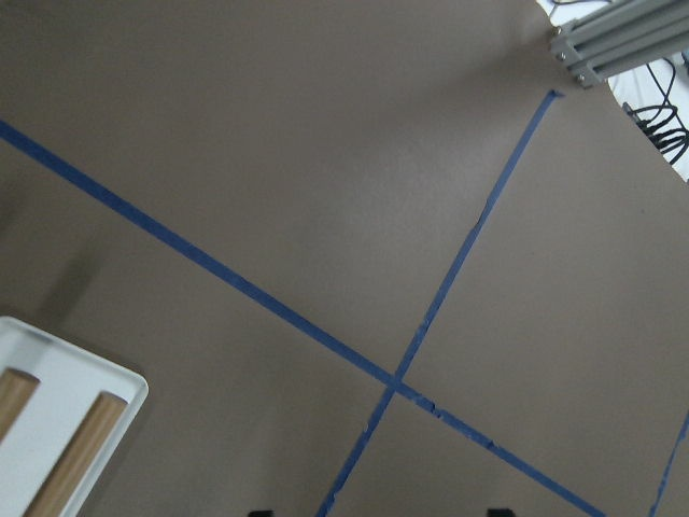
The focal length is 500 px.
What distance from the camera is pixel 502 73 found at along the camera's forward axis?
49.1cm

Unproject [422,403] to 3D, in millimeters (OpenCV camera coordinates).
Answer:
(69, 127, 449)

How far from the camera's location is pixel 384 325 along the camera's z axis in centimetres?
43.4

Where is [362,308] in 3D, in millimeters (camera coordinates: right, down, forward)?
(15, 40, 424)

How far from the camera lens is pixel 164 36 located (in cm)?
35.9

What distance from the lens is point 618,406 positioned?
55.8 centimetres

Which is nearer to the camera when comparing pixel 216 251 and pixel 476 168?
pixel 216 251

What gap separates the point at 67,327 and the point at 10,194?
3.65 inches

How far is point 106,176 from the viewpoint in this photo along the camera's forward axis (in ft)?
1.123

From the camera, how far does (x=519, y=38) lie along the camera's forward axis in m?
0.501

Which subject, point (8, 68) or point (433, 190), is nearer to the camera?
point (8, 68)

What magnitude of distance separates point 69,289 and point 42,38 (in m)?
0.166

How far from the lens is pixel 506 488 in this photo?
489 mm

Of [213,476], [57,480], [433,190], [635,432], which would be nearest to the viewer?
[57,480]

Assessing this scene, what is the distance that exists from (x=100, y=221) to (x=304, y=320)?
16.5 centimetres

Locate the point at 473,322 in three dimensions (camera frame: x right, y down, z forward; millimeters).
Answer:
(121, 58, 474)

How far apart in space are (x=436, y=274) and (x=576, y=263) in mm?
179

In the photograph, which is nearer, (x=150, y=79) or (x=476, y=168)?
(x=150, y=79)

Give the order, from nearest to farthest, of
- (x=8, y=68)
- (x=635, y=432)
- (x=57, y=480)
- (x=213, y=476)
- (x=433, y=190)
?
(x=57, y=480) → (x=8, y=68) → (x=213, y=476) → (x=433, y=190) → (x=635, y=432)

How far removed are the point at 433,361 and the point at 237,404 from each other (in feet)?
0.588

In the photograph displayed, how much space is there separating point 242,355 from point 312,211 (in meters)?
0.126

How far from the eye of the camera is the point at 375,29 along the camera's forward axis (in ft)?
1.417

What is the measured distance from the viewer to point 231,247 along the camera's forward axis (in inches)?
14.89
